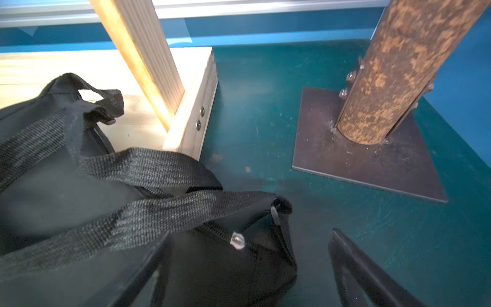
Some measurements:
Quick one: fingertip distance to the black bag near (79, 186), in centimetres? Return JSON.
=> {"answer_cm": 12.4}
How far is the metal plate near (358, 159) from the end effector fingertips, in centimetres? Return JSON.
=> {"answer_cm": 17.0}
